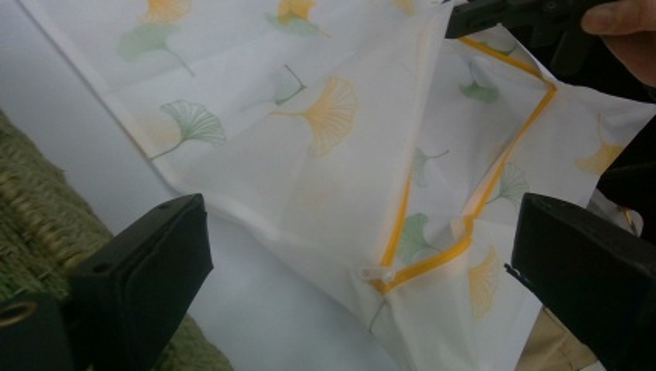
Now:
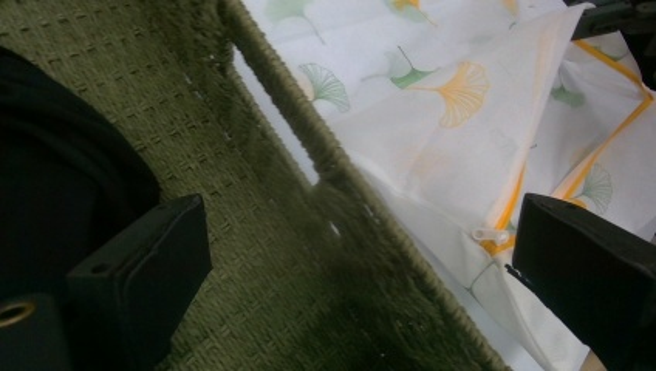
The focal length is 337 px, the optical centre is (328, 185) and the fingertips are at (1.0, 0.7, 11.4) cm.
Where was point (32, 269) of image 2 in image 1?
out of view
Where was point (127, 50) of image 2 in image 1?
out of view
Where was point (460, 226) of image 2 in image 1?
[347, 265]
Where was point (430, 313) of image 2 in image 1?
out of view
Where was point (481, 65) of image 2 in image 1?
[349, 81]
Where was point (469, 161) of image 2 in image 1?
[347, 193]
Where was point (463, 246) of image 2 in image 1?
[354, 287]
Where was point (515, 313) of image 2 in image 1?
[408, 357]
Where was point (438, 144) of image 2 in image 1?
[311, 176]
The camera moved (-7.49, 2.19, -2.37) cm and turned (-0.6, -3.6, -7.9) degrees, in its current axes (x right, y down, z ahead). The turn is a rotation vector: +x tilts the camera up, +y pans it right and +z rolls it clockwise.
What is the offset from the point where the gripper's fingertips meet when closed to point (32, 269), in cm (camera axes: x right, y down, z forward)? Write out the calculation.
In image 1: out of view, so can't triangulate
Depth by eye: about 13.9 cm
Right of the camera = (x - centre x) * depth / focal length = (32 - 328) * 13.9 / 337 = -12.2 cm
Down from the camera = (y - centre y) * depth / focal length = (269 - 185) * 13.9 / 337 = 3.5 cm
Offset = (right, down, depth) - fingertips = (-12.2, 3.5, 13.9) - (1.0, 0.7, 11.4) = (-13.2, 2.8, 2.5) cm
Between the fingers? no
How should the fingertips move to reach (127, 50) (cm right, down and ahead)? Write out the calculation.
In image 1: out of view, so can't triangulate
Depth by eye: about 22.7 cm
Right of the camera: about -13.7 cm
Down from the camera: about -9.3 cm
Offset = (right, down, depth) - fingertips = (-13.7, -9.3, 22.7) - (1.0, 0.7, 11.4) = (-14.7, -10.0, 11.3) cm
Between the fingers? no
